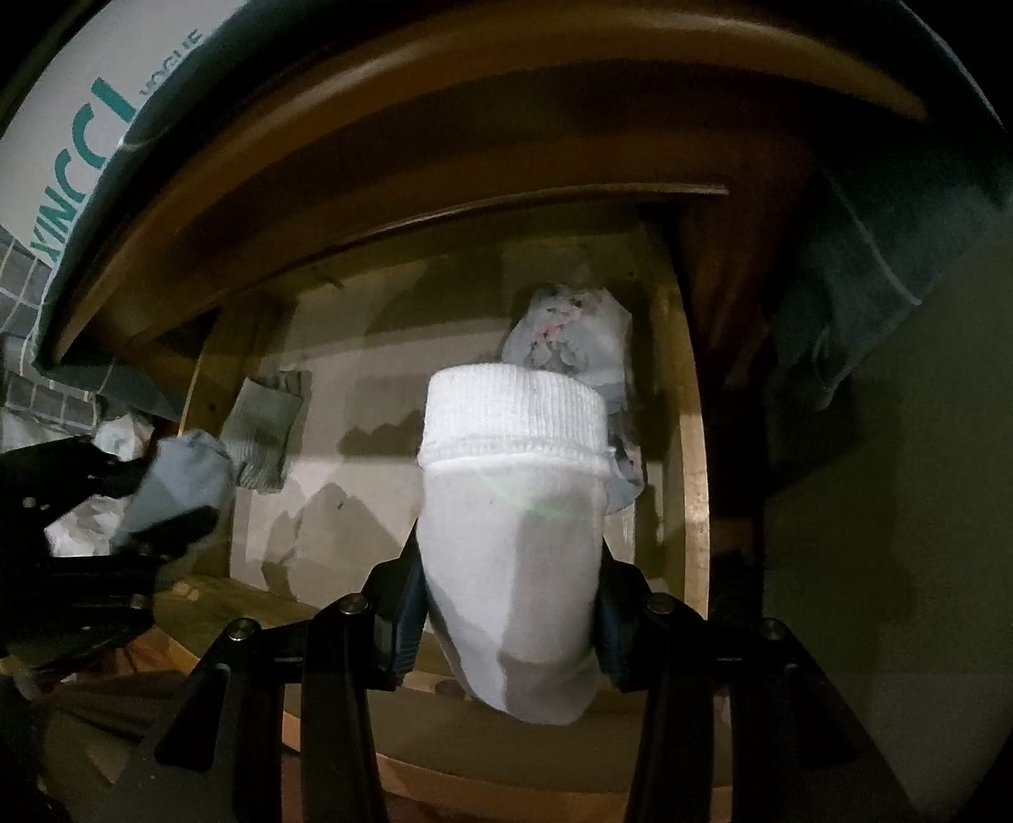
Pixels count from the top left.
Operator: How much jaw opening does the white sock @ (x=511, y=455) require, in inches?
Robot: It's about 1.8in across.
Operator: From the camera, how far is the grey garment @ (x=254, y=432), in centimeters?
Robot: About 25.5cm from the camera.
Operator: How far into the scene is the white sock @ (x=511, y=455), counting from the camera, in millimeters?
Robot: 86mm, roughly.
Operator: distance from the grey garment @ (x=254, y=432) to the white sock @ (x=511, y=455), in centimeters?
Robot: I get 25.5cm.
